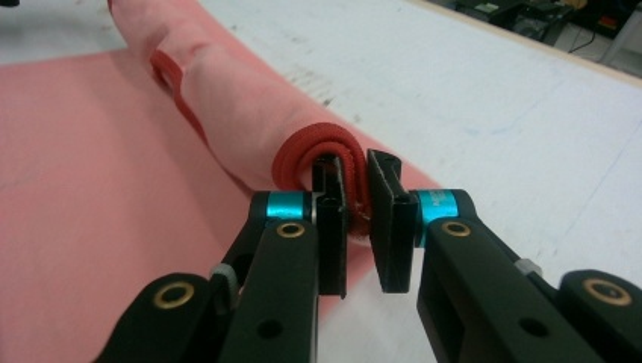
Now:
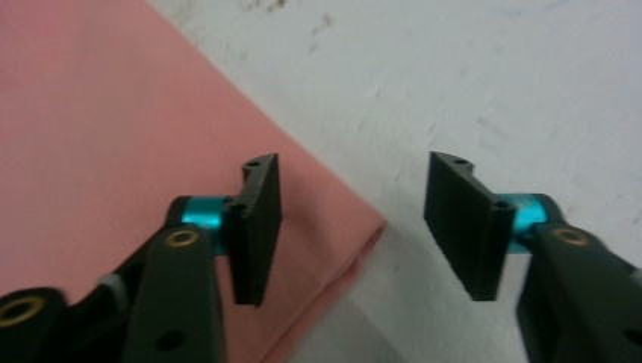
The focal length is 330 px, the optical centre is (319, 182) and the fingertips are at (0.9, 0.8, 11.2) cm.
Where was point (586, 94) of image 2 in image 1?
[513, 185]
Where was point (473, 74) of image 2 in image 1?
[448, 163]
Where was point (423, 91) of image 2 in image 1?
[417, 169]
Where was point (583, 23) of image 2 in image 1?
[512, 145]
